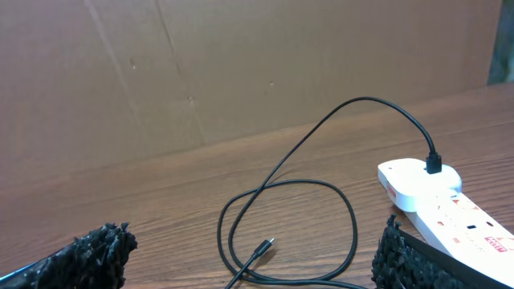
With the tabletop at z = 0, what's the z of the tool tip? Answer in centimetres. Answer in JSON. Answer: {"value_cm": 18.5}
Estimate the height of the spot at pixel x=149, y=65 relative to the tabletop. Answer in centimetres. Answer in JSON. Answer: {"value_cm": 21.5}
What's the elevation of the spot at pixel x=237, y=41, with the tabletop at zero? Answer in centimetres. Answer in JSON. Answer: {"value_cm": 21.7}
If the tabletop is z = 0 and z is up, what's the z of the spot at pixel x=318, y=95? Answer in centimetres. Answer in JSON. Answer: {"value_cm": 6.2}
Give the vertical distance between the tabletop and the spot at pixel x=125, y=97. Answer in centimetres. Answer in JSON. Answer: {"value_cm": 16.0}
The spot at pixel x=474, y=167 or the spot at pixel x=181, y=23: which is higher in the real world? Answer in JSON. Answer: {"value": "spot at pixel x=181, y=23"}
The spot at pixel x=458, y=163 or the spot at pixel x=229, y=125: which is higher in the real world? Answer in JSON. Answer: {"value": "spot at pixel x=229, y=125"}
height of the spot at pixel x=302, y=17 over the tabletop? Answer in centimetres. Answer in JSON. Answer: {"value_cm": 23.1}
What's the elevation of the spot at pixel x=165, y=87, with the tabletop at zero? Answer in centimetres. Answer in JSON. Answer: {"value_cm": 16.0}
